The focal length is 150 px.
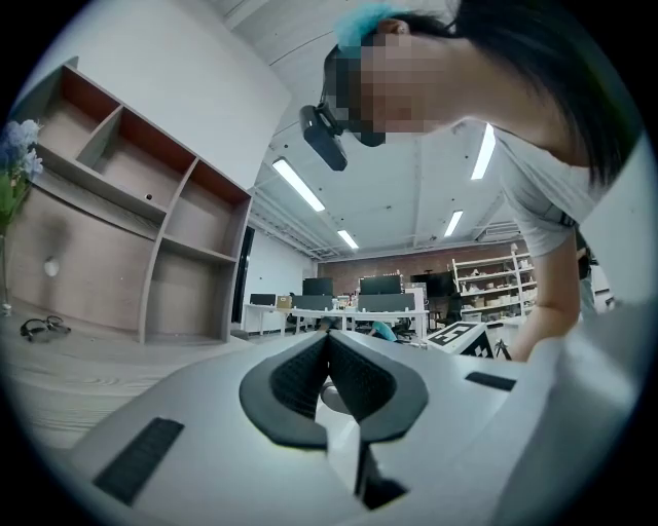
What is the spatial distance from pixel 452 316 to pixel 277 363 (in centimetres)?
455.3

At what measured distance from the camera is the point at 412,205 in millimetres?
3082

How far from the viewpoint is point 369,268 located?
4.982m

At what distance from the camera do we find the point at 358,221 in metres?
3.826

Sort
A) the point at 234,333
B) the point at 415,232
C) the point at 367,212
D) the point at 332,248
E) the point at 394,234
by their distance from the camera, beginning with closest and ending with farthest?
the point at 234,333 < the point at 367,212 < the point at 415,232 < the point at 394,234 < the point at 332,248

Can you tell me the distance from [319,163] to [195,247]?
2.398 m

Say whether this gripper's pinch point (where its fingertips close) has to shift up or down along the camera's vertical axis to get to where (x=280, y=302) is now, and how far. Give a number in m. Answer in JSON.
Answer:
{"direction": "down", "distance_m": 0.763}

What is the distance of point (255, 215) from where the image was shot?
3.587 m

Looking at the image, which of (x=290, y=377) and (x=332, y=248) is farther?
(x=332, y=248)

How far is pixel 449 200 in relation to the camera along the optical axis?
2.742 m

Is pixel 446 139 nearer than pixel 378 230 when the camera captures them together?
Yes

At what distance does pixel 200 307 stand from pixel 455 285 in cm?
511.1

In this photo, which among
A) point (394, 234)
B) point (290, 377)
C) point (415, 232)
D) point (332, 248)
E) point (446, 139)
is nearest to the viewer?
point (290, 377)

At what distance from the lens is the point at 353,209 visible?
3359mm

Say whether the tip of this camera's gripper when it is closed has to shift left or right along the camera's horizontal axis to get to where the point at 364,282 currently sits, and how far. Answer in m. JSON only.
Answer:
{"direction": "right", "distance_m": 0.587}

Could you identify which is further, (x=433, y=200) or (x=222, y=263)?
(x=433, y=200)

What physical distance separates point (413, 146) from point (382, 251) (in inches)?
139.27

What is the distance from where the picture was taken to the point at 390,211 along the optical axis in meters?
3.326

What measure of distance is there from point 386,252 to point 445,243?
2.047 m

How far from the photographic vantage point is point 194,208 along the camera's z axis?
18.09 inches

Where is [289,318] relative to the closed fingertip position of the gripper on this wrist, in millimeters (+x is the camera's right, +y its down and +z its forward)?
(-1069, 1562, 3957)

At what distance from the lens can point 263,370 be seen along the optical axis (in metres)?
0.059

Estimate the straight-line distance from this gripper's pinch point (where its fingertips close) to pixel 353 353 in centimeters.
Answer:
3.1

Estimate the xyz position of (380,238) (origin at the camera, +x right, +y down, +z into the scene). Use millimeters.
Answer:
(1657, -688, 4650)

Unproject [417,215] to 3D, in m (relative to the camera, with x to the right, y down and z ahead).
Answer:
(2.040, -1.036, 3.140)

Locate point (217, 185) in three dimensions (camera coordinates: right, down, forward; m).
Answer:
(-0.424, -0.291, 0.487)

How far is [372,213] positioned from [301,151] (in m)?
2.104
